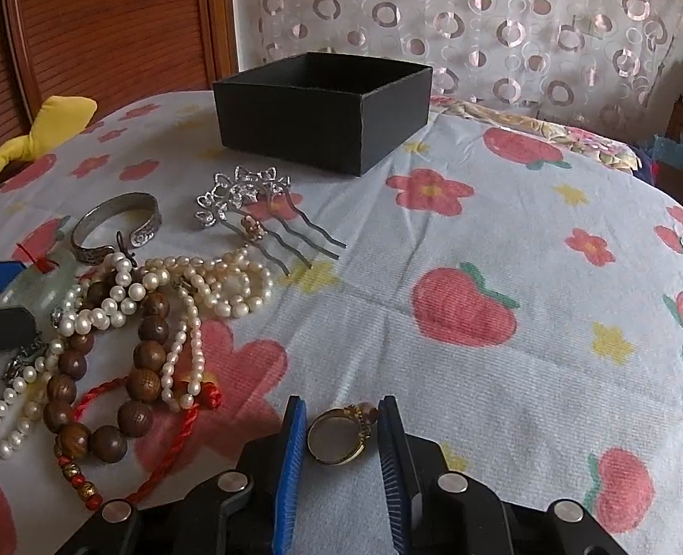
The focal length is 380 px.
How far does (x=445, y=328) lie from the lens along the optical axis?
0.154 m

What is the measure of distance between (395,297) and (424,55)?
2.007 m

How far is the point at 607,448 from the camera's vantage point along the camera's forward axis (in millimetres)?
109

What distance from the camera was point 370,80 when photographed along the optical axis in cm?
30.8

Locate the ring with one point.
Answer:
(338,436)

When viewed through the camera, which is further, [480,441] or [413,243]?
[413,243]

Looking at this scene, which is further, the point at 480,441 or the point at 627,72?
the point at 627,72

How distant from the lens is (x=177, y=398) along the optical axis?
4.92 inches

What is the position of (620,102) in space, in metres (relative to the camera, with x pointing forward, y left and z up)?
(1.424, -1.409, 0.939)

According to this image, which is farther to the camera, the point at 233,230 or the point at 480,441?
the point at 233,230

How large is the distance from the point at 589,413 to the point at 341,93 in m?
0.206

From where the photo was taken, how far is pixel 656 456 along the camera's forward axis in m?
0.103

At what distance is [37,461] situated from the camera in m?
0.102

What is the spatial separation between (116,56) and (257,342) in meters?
1.069

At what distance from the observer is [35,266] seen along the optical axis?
0.525ft

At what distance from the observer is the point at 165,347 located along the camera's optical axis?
144 mm

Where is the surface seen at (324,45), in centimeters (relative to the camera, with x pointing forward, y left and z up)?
(186.6, 9.6, 130.3)

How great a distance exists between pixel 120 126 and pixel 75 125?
328 millimetres
